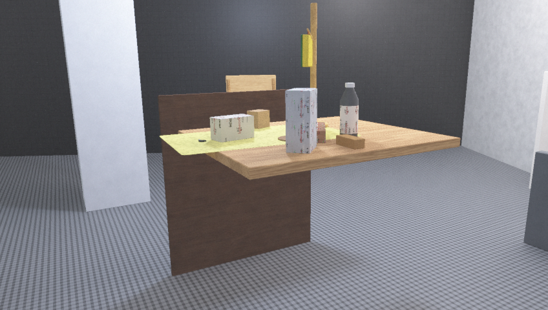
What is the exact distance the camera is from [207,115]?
1778 mm

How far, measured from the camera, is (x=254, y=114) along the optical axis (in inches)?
58.65

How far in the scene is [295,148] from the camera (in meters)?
1.08

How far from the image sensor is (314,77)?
4.864 ft

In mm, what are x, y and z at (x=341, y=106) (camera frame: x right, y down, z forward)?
(214, -154, 1275)

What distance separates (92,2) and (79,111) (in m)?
0.67

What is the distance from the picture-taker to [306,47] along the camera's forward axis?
1.39 m

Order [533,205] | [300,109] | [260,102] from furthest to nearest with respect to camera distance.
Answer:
[533,205]
[260,102]
[300,109]

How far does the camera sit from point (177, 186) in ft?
5.82

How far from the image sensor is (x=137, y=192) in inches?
110.25

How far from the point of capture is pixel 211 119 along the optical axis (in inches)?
50.02

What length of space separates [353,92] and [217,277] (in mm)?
1072

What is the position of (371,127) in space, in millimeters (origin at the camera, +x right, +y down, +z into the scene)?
(360, -102, 1491)

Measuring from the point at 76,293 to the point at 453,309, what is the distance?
1547 millimetres

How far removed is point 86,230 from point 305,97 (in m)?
1.88

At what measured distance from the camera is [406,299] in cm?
163.6

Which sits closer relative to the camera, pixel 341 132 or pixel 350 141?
pixel 350 141

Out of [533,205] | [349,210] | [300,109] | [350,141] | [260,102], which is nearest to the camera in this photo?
[300,109]

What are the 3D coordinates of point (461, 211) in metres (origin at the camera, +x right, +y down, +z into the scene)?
(1.202, 0.363, 2.587)

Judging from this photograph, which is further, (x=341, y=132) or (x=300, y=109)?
(x=341, y=132)

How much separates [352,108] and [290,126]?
0.28 meters

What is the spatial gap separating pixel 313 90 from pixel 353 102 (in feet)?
0.76
